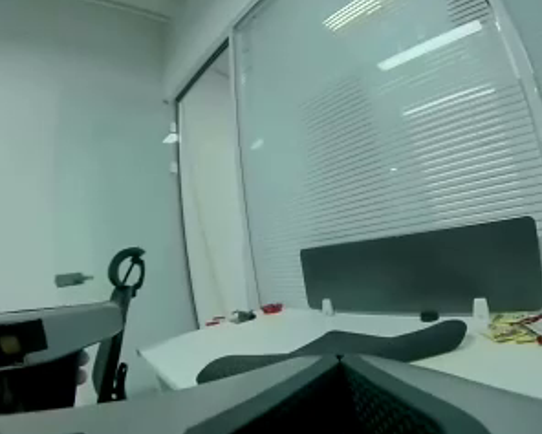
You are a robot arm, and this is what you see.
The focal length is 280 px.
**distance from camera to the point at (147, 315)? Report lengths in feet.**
6.1 feet

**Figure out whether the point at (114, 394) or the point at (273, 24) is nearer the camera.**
the point at (114, 394)

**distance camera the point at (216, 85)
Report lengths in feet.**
6.3 feet

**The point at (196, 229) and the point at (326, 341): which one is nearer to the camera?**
the point at (326, 341)

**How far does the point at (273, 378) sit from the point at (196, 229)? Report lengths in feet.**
7.1 feet

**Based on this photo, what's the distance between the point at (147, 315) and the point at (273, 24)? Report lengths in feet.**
6.3 feet

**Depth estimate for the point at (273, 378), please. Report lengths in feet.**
0.3 feet

